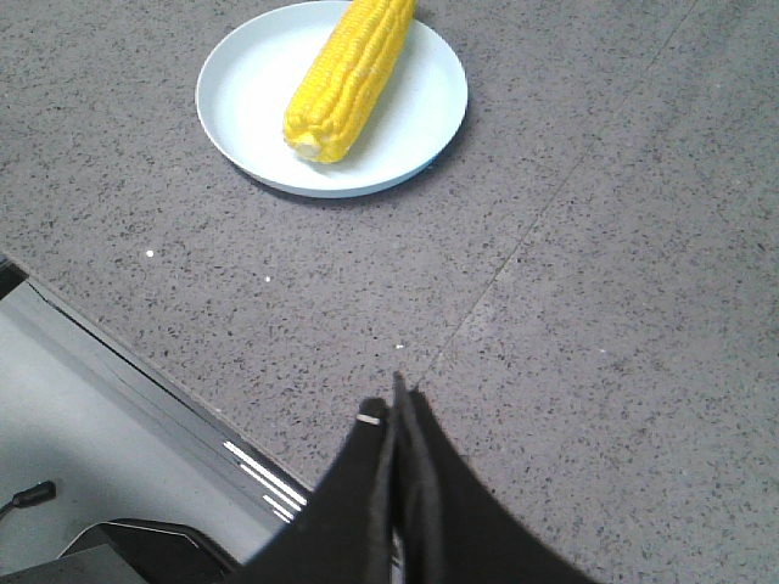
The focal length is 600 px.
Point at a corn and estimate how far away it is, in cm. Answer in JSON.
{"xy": [336, 96], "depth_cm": 36.2}
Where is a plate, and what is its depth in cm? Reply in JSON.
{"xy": [250, 78], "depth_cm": 43.3}
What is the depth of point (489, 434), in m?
0.309
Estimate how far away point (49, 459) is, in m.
1.150
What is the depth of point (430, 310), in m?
0.345
